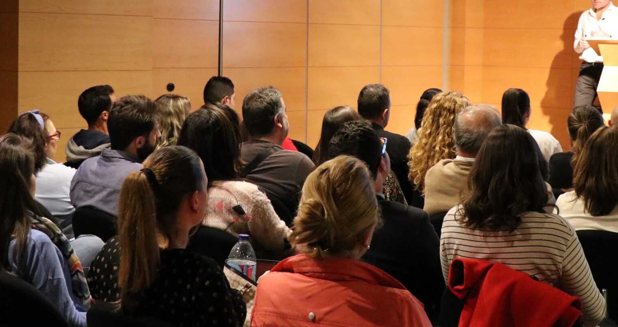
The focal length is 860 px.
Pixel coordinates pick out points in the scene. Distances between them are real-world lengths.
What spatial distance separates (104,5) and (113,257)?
5157 mm

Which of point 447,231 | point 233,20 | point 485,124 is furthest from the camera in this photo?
point 233,20

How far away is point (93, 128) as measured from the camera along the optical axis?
523 centimetres

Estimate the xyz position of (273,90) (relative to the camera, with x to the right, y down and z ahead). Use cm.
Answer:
(-18, -38, 439)

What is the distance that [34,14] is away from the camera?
260 inches

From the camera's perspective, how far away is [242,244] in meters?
3.00

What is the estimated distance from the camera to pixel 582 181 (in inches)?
127

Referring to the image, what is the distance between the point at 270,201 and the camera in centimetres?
350

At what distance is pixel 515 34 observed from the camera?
11054 millimetres

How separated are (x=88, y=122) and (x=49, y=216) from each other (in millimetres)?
2085

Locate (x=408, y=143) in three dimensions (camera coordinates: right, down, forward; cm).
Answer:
(61, -12, 523)

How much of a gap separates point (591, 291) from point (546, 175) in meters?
0.75

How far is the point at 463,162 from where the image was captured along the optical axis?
3.70 m

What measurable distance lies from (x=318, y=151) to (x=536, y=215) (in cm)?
164

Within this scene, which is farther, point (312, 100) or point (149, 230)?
point (312, 100)

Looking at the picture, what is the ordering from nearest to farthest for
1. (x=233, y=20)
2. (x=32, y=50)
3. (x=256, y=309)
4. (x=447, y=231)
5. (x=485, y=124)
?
(x=256, y=309), (x=447, y=231), (x=485, y=124), (x=32, y=50), (x=233, y=20)

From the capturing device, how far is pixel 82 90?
698 centimetres

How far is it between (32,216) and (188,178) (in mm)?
651

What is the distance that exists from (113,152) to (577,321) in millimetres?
2281

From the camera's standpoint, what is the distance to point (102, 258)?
2.27 metres

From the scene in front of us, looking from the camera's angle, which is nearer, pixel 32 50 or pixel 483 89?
pixel 32 50

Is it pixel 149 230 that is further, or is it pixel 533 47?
pixel 533 47

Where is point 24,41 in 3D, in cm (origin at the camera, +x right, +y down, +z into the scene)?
(-221, -94, 656)
